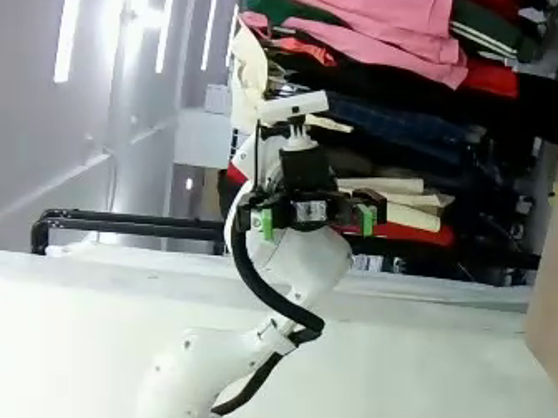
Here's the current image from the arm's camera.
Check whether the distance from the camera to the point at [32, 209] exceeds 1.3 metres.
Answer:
yes
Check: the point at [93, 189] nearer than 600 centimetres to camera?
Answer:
yes
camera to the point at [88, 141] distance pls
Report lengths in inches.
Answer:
146.5 inches
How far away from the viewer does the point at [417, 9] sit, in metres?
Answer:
1.637 metres
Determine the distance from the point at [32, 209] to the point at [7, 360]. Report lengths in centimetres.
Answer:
117.6 centimetres
